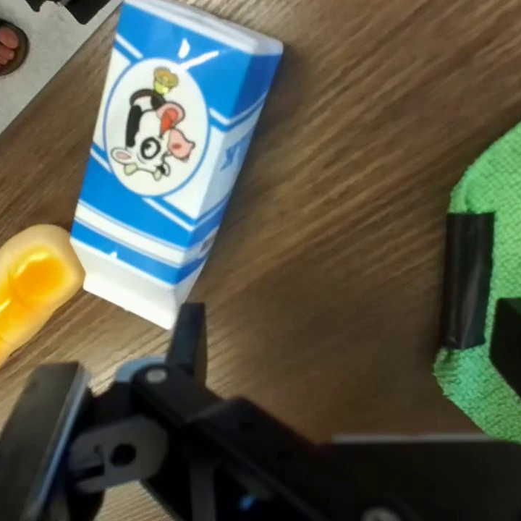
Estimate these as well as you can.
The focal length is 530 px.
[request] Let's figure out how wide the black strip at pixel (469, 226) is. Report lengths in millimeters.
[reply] 15
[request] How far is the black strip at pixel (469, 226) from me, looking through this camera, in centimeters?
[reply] 17.6
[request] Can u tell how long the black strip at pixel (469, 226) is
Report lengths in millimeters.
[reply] 48
